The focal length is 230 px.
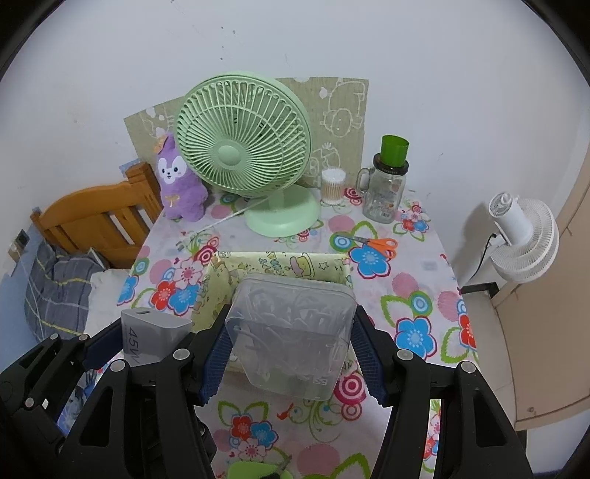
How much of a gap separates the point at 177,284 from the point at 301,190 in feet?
1.148

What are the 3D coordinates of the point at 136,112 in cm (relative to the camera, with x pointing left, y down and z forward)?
(39.1, -34.9, 38.2)

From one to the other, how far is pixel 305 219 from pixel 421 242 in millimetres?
258

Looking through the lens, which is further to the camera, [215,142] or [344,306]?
[215,142]

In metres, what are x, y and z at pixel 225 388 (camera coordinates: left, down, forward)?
(0.100, 0.202, 0.283)

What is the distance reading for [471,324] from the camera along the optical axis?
952 mm

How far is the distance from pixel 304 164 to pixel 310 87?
22.2 centimetres

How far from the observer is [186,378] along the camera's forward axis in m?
0.064

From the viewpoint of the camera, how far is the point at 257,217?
0.485m

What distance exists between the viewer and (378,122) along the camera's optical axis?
1.413 feet

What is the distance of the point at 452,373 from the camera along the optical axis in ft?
0.204

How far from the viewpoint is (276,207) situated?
48.6cm

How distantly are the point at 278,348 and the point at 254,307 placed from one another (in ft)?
0.078

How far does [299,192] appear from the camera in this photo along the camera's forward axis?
52.2cm

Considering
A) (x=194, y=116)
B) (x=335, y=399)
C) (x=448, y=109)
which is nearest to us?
(x=194, y=116)

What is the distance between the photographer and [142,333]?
0.337 ft

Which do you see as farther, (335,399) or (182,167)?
(182,167)
